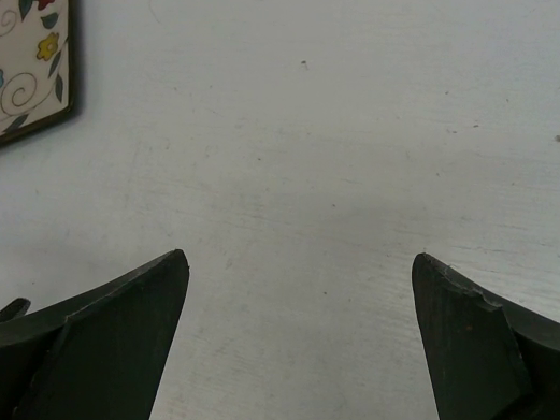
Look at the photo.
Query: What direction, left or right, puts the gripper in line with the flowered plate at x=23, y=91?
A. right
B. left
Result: B
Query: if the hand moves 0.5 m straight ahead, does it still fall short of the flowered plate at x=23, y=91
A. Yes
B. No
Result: B
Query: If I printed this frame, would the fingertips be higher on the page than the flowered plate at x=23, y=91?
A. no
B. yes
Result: A
